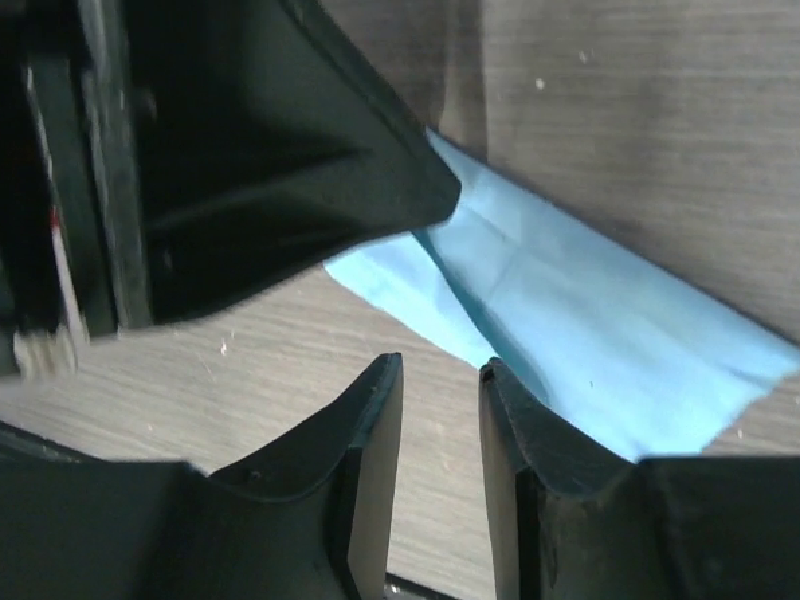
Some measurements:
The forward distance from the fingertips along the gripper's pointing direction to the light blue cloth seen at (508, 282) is 2.8 centimetres.
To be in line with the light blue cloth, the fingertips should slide 2.0 centimetres right.
